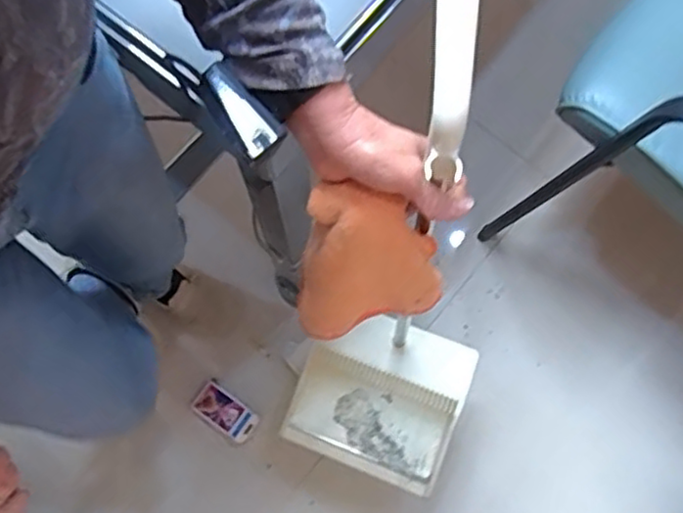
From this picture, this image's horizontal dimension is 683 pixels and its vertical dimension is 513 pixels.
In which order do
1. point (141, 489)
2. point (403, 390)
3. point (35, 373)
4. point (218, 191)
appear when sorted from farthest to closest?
point (218, 191) → point (141, 489) → point (403, 390) → point (35, 373)

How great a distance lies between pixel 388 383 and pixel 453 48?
737 mm

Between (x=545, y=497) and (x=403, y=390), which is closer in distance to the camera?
(x=403, y=390)

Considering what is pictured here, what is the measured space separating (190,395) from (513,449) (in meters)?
0.615

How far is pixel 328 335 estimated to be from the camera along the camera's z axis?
0.671 metres

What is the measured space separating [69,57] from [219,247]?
102.8 cm

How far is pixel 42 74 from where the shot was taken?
0.318m

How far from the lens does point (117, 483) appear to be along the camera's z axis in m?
1.233

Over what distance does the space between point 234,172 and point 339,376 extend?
0.483 metres

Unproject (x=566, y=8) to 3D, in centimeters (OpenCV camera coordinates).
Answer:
(54.8, -60.6, 168.1)

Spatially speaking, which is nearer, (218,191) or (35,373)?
(35,373)

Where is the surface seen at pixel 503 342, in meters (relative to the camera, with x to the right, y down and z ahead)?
(0.315, 0.167, 1.341)

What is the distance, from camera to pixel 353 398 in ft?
3.813

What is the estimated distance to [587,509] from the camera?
1249mm

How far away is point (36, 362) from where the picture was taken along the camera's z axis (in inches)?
24.71

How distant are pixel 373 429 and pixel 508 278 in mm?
439

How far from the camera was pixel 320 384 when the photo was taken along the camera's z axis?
1127 millimetres

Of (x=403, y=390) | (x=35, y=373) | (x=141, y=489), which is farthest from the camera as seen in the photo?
(x=141, y=489)

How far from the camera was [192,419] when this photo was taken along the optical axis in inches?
50.79

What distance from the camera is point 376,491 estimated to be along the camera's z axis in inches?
50.66

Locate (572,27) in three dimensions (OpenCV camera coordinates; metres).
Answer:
(0.564, -0.557, 1.679)

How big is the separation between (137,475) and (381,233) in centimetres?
90.4
